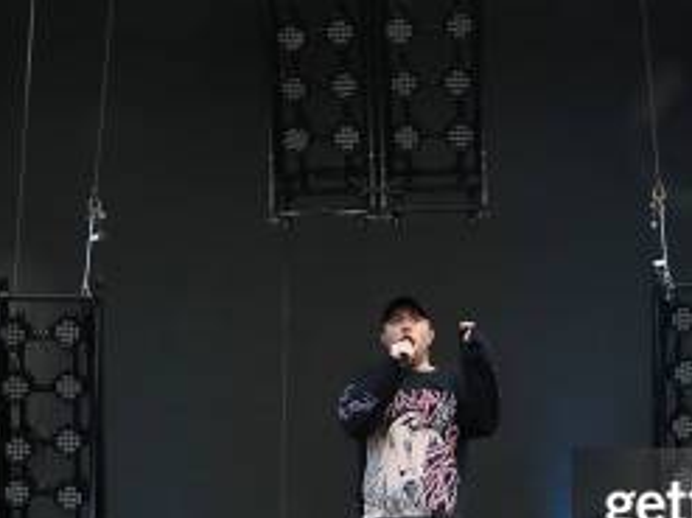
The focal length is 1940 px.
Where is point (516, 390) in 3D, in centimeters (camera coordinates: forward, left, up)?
(1005, -89, -69)

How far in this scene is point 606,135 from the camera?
10.4 m

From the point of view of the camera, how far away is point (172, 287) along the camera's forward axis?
1025 cm

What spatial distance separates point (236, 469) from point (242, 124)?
1889 millimetres

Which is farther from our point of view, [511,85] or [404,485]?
[511,85]

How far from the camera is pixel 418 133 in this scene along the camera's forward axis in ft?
30.8

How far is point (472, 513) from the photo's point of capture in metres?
9.85

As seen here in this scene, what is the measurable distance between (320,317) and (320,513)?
3.40 feet

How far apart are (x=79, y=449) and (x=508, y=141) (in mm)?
2962

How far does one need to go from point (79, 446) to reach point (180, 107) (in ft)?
7.51

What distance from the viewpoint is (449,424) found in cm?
556

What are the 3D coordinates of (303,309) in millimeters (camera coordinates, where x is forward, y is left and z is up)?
(10177, 220, -265)

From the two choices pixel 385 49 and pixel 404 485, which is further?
pixel 385 49

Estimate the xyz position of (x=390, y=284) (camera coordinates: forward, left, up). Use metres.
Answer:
(10.21, -0.24, -0.13)

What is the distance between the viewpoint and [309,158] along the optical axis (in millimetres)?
9967

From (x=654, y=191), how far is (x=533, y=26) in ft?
4.42

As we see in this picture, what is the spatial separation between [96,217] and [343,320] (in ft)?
5.30

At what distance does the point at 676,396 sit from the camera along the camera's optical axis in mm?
9109

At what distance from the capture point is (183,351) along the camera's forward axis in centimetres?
1014

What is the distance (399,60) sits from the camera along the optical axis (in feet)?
30.4
